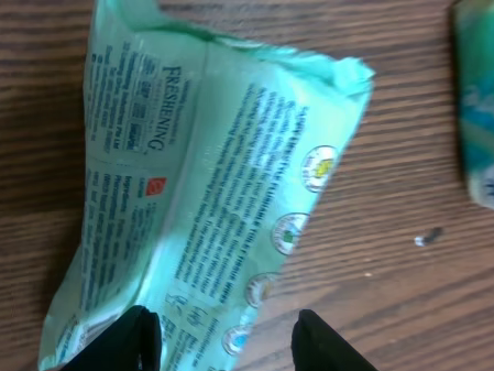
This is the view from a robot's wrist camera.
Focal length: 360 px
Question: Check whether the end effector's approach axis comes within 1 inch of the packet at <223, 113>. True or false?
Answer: false

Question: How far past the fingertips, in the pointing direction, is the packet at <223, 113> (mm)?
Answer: Looks like 15 millimeters.

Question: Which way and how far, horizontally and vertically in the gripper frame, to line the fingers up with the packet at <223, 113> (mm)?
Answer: The gripper should go 1 millimeter right and 53 millimeters up.

